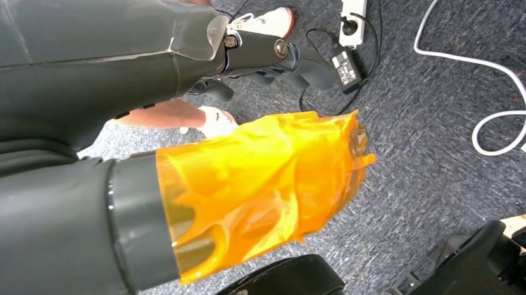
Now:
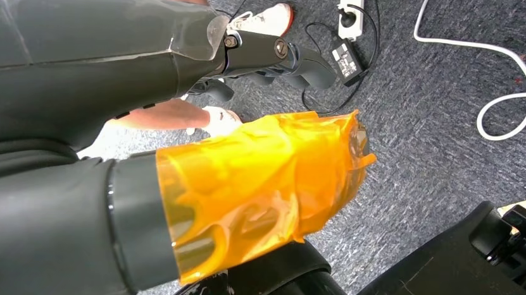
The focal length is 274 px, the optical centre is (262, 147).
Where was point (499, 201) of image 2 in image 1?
[491, 215]
